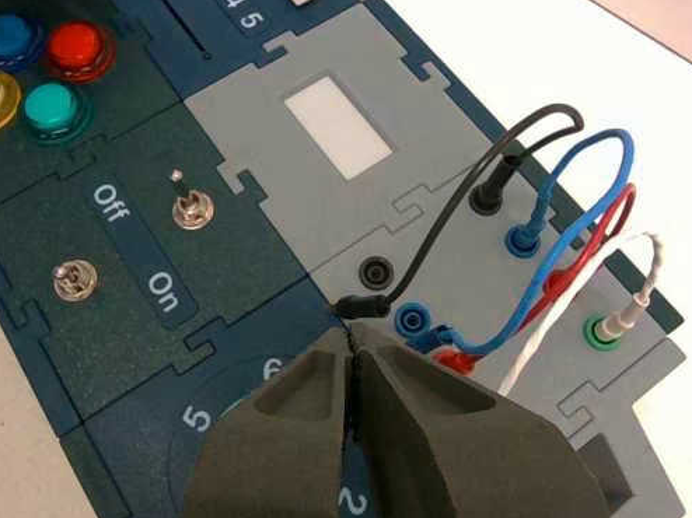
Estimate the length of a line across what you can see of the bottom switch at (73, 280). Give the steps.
Real size ≈ 1.8 cm
Edge pixels: (52, 280), (98, 280)
Size in pixels = 98 - 52 = 46 px
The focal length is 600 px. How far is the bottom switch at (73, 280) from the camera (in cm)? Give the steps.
Distance = focal length × real size / size in pixels = 600 × 1.8 / 46 = 23.5 cm
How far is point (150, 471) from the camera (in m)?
0.21
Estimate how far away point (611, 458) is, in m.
0.21
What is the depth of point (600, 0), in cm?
38.5
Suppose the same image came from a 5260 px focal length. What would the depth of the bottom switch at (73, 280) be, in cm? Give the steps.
Distance = focal length × real size / size in pixels = 5260 × 1.8 / 46 = 205.8 cm
